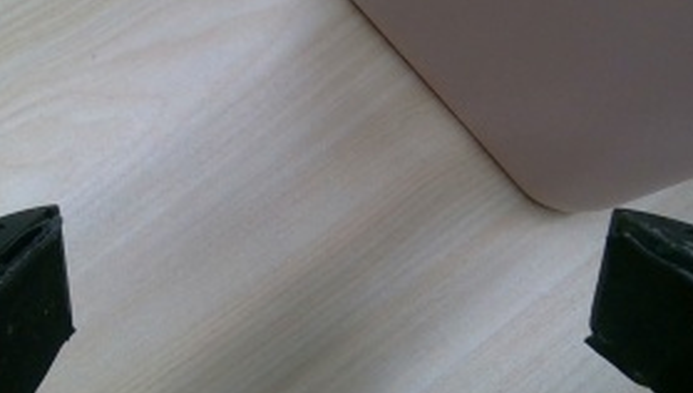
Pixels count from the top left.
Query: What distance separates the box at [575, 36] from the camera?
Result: Looks like 5.0 inches.
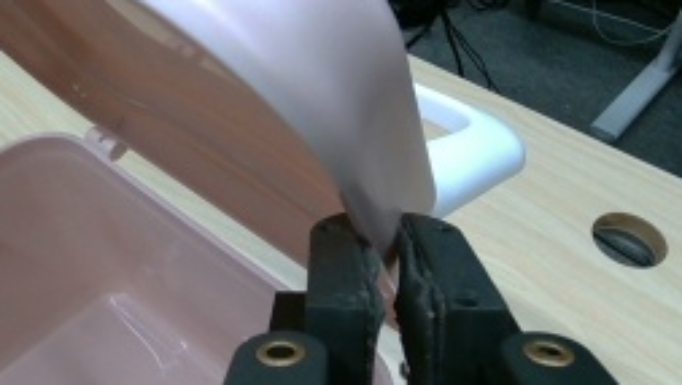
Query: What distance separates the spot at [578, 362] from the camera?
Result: Looks like 2.6 inches.
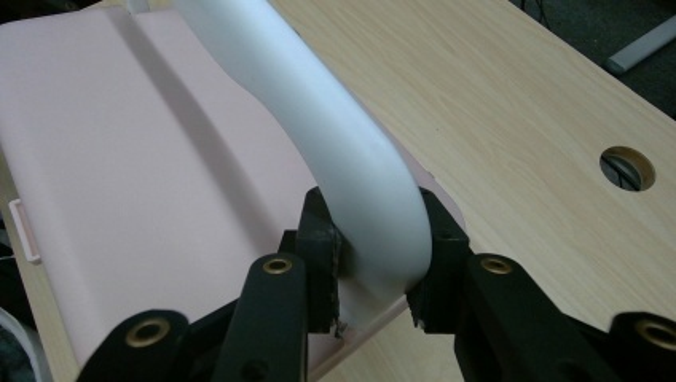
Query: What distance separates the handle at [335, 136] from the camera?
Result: Looks like 2.9 inches.
